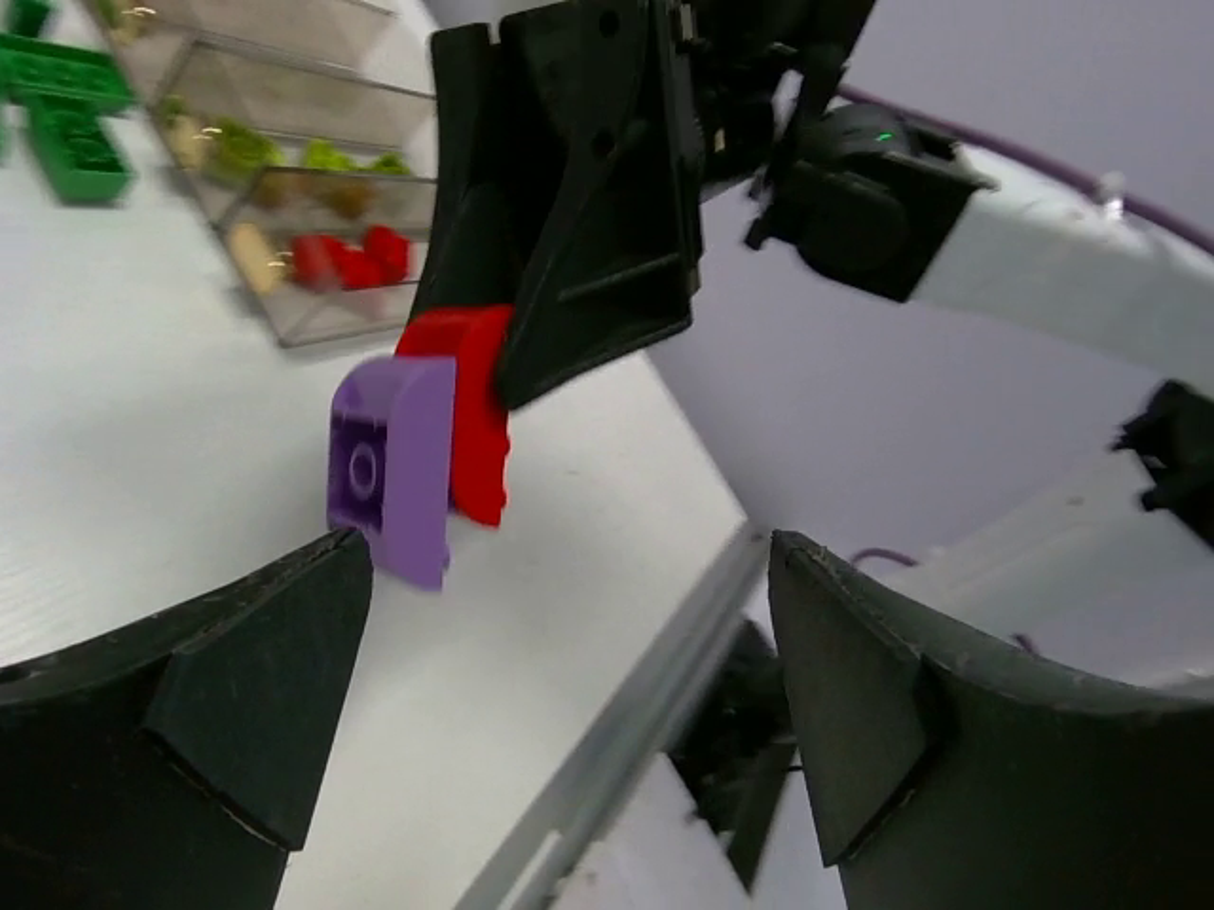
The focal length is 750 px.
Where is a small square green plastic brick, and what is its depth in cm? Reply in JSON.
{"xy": [86, 171], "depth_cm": 36.1}
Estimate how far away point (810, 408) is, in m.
0.783
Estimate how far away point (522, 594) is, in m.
0.488
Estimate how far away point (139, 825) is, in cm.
7.5
